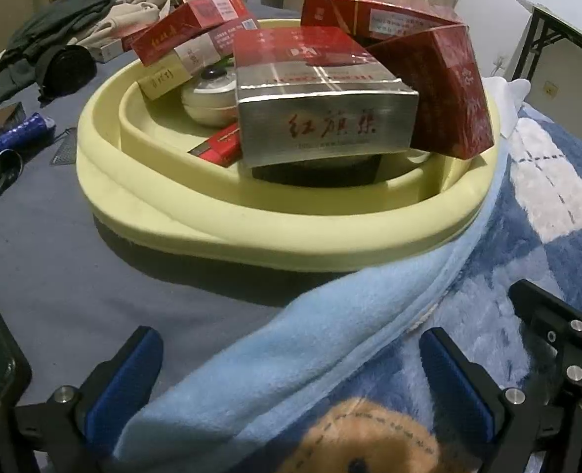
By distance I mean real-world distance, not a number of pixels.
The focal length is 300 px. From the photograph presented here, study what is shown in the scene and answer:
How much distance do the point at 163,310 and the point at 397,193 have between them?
109 millimetres

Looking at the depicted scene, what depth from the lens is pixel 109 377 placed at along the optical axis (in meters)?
0.071

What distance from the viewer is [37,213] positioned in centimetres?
14.2

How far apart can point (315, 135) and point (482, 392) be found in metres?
0.096

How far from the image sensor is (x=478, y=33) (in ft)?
4.447

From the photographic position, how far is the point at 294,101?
88mm

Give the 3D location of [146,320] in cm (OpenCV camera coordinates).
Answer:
(-5.9, 3.4, 11.2)

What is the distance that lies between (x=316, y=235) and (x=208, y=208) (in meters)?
0.038

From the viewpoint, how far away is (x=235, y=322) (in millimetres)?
115

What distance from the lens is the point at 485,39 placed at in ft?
4.421

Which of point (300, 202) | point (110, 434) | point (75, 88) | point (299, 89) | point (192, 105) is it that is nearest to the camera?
point (110, 434)

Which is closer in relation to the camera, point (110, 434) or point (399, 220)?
point (110, 434)

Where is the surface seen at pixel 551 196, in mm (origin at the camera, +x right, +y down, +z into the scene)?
(182, -30, 155)

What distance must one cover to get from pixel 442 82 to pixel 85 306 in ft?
0.568

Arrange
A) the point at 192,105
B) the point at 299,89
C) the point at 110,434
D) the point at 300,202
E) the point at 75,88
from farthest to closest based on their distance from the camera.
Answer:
the point at 75,88, the point at 192,105, the point at 300,202, the point at 299,89, the point at 110,434

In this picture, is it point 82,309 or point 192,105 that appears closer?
point 82,309

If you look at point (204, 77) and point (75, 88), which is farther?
point (75, 88)

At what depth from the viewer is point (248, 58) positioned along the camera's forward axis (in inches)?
4.20

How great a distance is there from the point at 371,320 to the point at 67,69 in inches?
14.84

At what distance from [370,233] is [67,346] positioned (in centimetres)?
13.2

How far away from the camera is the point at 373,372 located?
0.102m

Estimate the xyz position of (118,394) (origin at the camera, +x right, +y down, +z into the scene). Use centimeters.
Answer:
(-5.0, 4.5, 7.0)

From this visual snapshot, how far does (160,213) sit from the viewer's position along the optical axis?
0.339 feet
